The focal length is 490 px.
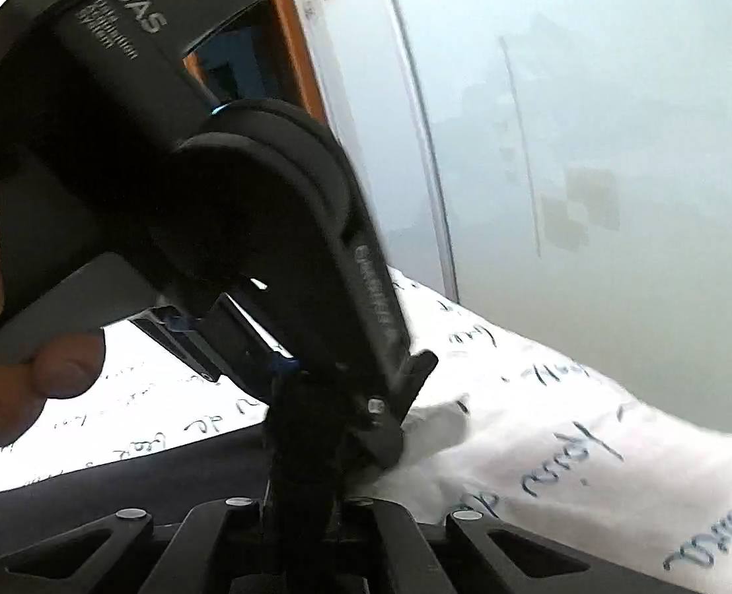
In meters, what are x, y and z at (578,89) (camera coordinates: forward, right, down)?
(0.465, 0.232, -0.228)

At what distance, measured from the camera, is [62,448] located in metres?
0.251

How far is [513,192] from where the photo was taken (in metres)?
0.659

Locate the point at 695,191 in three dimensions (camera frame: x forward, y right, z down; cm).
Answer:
(35.7, 29.1, -10.2)

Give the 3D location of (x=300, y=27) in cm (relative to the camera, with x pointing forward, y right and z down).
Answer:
(146.6, -18.8, -91.1)

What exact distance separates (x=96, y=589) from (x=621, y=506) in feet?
0.504

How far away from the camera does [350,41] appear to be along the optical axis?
112.3 centimetres

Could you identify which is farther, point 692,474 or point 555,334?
point 555,334

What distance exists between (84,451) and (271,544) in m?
0.219

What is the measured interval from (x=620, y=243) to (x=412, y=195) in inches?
24.32

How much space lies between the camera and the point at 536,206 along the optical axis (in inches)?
24.27

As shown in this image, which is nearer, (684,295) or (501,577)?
(501,577)

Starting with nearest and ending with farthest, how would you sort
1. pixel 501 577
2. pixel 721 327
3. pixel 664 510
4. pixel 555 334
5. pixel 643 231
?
pixel 501 577 < pixel 664 510 < pixel 721 327 < pixel 643 231 < pixel 555 334

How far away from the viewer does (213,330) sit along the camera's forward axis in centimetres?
16.1

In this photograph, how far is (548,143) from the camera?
1.802 ft

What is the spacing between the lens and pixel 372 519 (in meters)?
0.090

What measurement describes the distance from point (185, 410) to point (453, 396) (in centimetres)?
15.4

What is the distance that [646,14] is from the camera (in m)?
0.335

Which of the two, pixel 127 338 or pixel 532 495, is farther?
pixel 127 338

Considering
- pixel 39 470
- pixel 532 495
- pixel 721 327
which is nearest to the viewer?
pixel 532 495

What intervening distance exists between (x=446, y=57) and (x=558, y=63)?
26.9 centimetres

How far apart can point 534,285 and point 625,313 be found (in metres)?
0.188

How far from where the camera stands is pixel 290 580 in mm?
87
